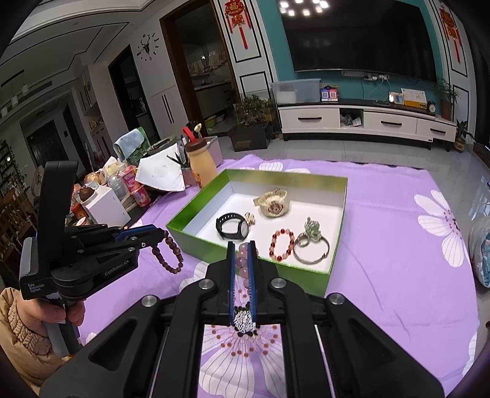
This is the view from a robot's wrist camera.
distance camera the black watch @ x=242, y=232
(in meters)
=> 0.338 m, roughly.
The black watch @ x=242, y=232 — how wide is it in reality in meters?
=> Something like 0.069 m.
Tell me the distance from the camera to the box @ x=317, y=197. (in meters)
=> Looks like 0.361 m.
